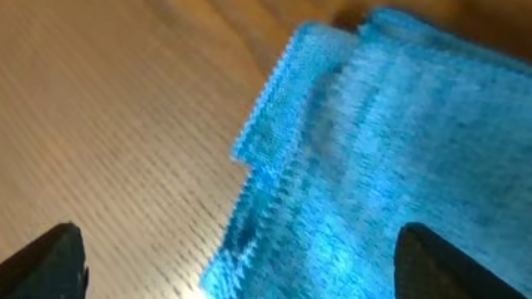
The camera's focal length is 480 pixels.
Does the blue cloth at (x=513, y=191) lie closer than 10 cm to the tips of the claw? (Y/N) Y
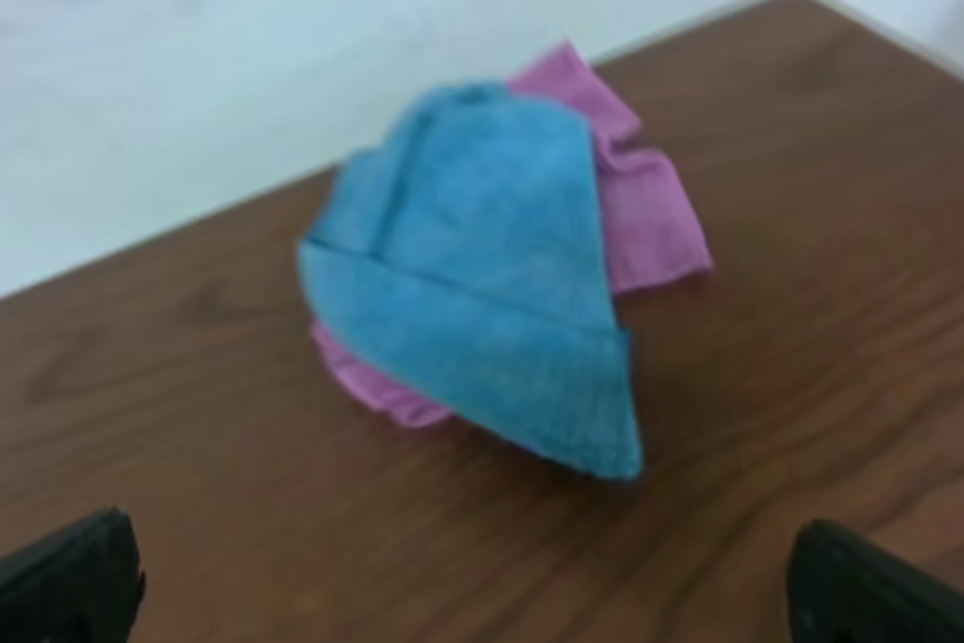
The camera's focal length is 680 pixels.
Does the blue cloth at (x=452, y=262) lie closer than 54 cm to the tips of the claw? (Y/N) Y
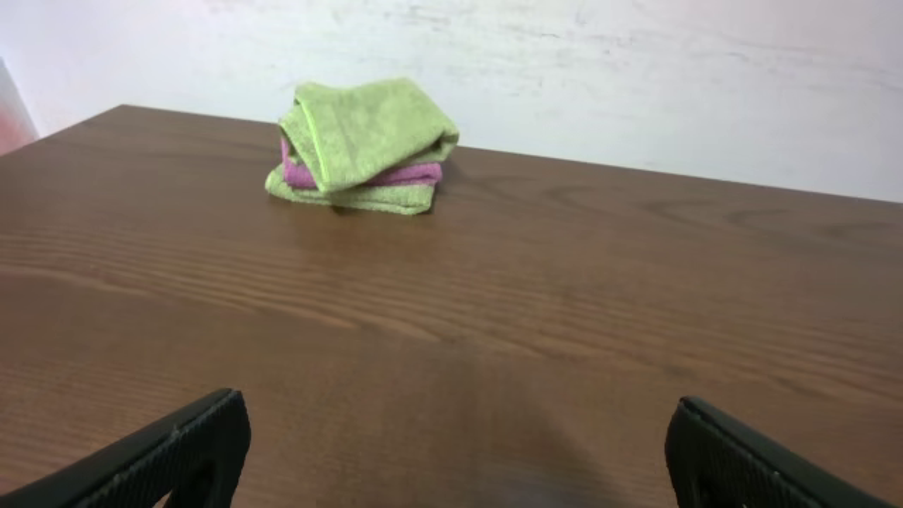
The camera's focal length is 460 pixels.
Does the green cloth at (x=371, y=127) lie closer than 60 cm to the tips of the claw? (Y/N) Y
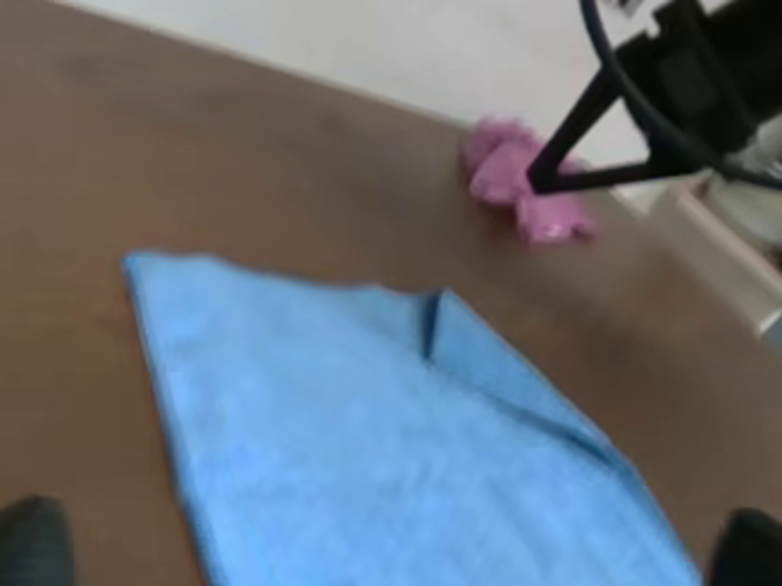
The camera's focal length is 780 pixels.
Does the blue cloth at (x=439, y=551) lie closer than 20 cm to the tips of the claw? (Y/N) N
